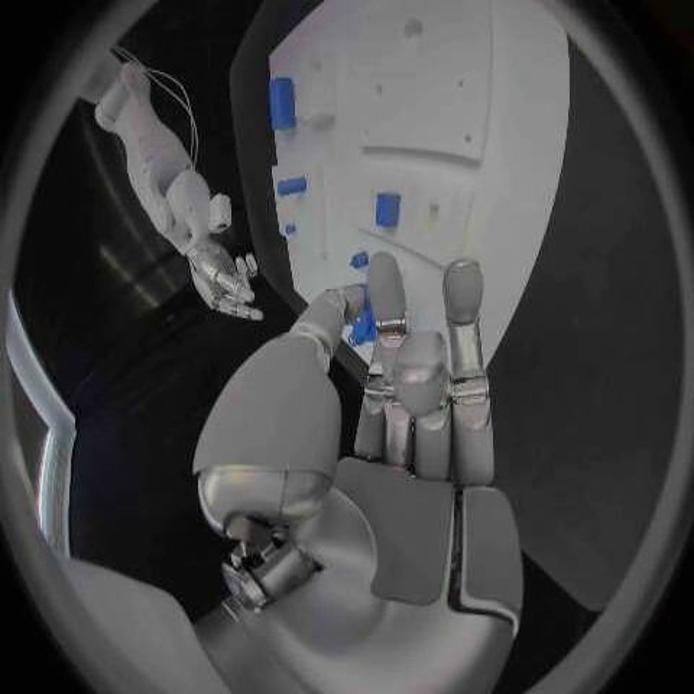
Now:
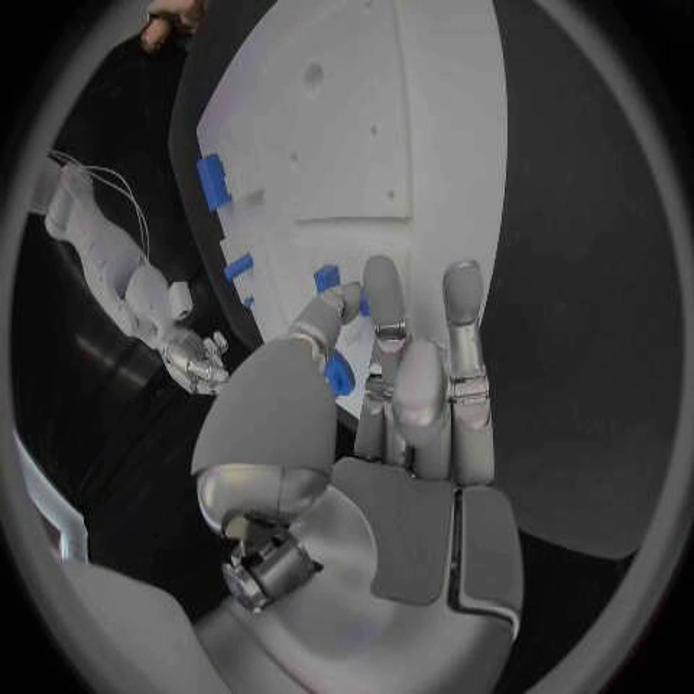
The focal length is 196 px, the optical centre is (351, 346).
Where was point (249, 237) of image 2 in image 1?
[307, 161]
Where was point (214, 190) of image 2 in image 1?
[280, 110]
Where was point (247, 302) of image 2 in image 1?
[288, 231]
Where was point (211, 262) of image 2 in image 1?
[254, 189]
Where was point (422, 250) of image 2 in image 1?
[487, 197]
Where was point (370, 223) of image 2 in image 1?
[441, 162]
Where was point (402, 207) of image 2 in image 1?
[477, 150]
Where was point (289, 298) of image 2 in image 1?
[336, 228]
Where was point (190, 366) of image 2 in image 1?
[217, 277]
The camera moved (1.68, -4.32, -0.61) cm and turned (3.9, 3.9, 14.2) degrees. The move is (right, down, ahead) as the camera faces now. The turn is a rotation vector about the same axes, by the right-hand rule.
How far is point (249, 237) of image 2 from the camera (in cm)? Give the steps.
Same point in image 1: (307, 161)
Lens distortion: too large to triangulate
Estimated depth ≈ 21.9 cm
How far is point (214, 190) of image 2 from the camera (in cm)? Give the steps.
Same point in image 1: (280, 110)
Lens distortion: too large to triangulate
Estimated depth ≈ 17.6 cm
